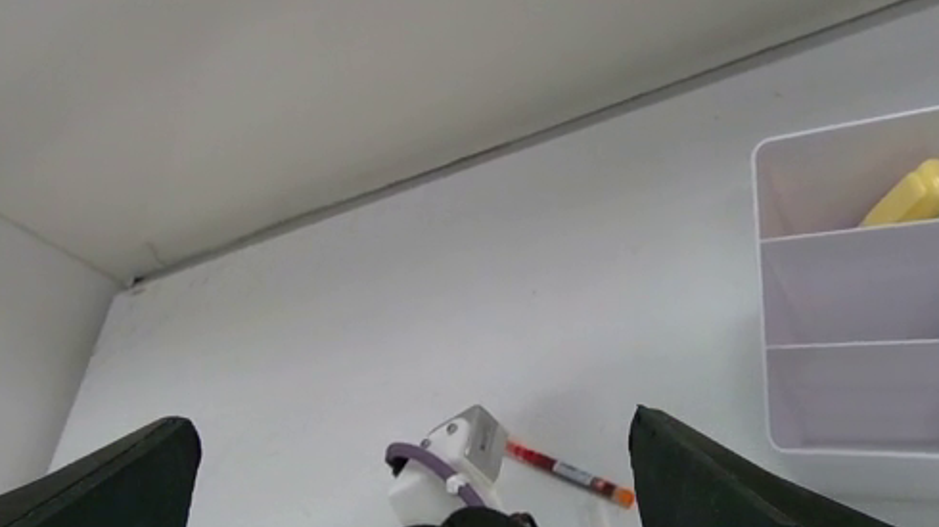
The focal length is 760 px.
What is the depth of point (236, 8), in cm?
62.1
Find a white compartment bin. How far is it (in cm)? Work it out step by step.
Pixel: (874, 422)
Edge pixels: (863, 122), (884, 497)
Span in the image = √((884 - 863)² + (497 - 122)²) = 376 px
Actual span ≈ 19.0 cm
Depth = focal length · actual span / span in the image = 760 · 19.0 / 376 = 38.4 cm
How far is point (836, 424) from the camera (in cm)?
41.7
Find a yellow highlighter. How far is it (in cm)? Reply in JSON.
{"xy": [913, 192], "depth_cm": 34.8}
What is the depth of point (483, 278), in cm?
64.5
